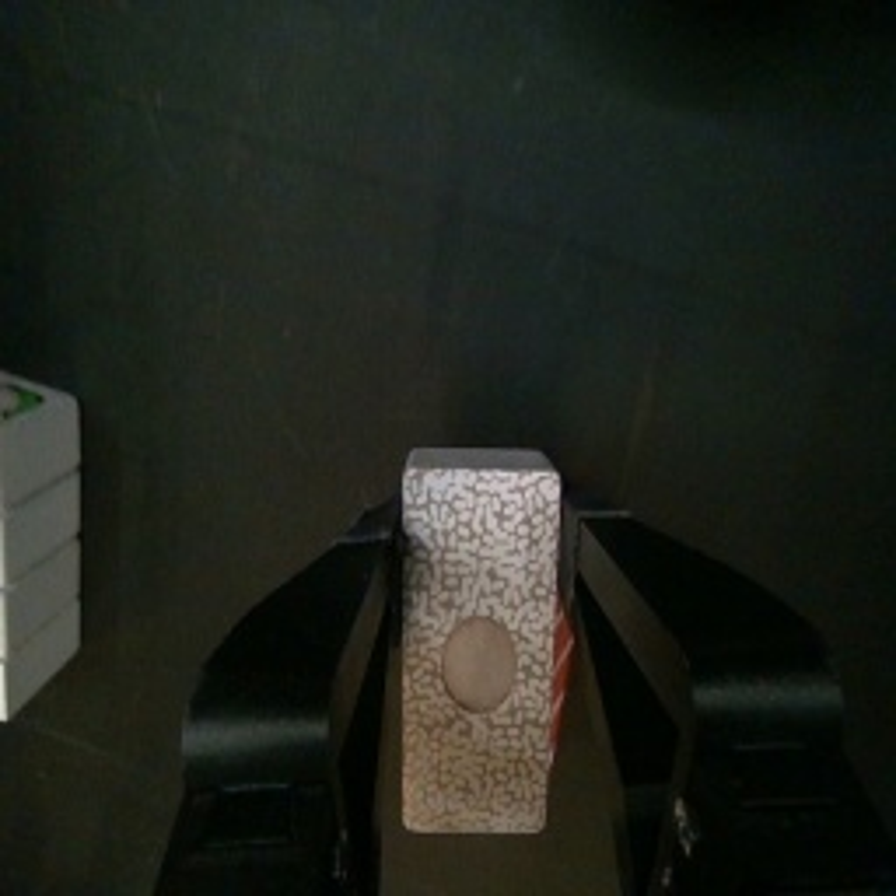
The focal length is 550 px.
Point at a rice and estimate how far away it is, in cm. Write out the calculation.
Location: (477, 635)
Opposite edges: (404, 640), (551, 640)
Span in the image = 551 - 404 = 147 px
Physical span ≈ 3.4 cm
Depth = focal length · physical span / span in the image = 550 · 3.4 / 147 = 12.7 cm
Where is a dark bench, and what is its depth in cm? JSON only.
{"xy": [456, 250], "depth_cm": 17.1}
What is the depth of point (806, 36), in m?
0.141
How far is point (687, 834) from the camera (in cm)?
7.6
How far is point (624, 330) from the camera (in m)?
0.166
